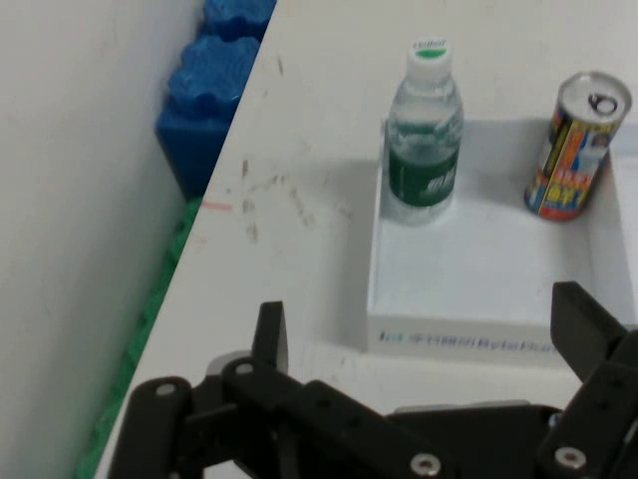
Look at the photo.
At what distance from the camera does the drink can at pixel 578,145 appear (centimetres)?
47.4 centimetres
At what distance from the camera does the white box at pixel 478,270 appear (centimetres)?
53.8 centimetres
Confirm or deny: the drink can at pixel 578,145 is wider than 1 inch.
Yes
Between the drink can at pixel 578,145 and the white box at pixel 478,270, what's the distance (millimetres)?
134 millimetres
